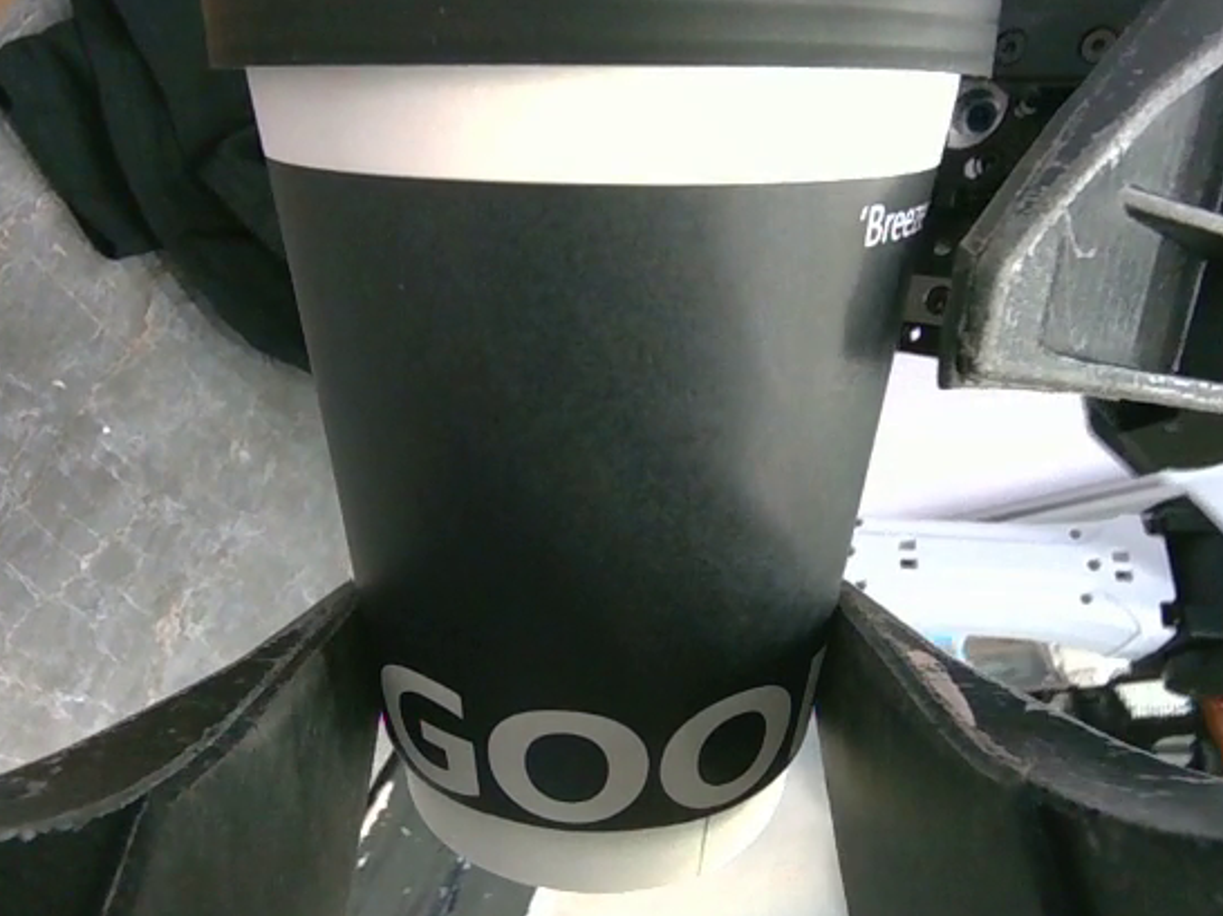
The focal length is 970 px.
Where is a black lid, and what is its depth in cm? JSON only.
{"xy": [543, 3], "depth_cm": 7.3}
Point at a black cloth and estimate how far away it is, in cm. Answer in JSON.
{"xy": [135, 126], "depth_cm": 40.7}
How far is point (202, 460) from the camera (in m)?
0.419
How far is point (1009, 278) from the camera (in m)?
0.100
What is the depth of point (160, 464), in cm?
40.3
